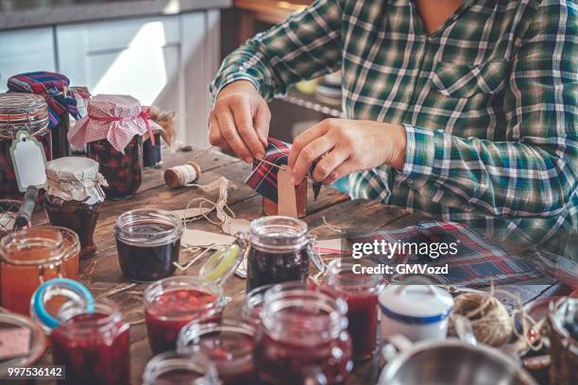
Question: Of the two, the jar of dark berry jam seen at (75, 197) and pixel (126, 170), which one is farther back?
Answer: Pixel (126, 170) is further away.

Question: Distance between the jar of dark berry jam seen at (75, 197) and the jar filled with purple jam seen at (147, 243) please
Answer: Somewhere around 0.11 m.

Question: What distance separates the tartan fabric swatch seen at (460, 264) from the camera?
Answer: Close to 1.29 m.

Question: Range to the jar filled with purple jam seen at (147, 243)?
Answer: 1.20 m, roughly.

Question: Next: pixel (296, 309) or pixel (557, 55), which is closer to the camera?
Answer: It looks like pixel (296, 309) is nearer.

Question: distance from camera to pixel (193, 252)?
Answer: Roughly 1.30 m from the viewpoint.

